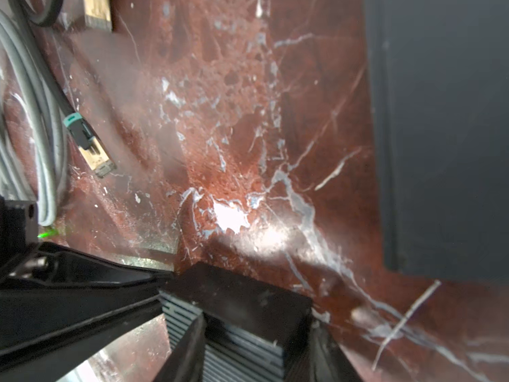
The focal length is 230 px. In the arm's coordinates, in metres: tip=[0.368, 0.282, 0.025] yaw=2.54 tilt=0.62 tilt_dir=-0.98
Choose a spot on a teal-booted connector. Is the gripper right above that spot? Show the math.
Teal-booted connector: at (88, 144)
Going straight down, the gripper lands at: (251, 329)
Offset right in the image: about -0.114 m
Offset up in the image: about 0.067 m
Image right, in the arm's axes = (cos(yaw), sin(yaw)) = (cos(2.54), sin(2.54)) = (-0.824, 0.566)
Image up, in the arm's axes = (-sin(yaw), cos(yaw)) = (-0.566, -0.824)
Move = offset right * image right + offset up * image up = -0.114 * (-0.824, 0.566) + 0.067 * (-0.566, -0.824) = (0.056, -0.120) m
New position = tip + move = (0.368, 0.282) + (0.056, -0.120) = (0.424, 0.162) m
Distance to move = sqrt(0.056^2 + (-0.120)^2) = 0.132 m
Lined up (within 0.02 m)? 0.132 >= 0.02, so no
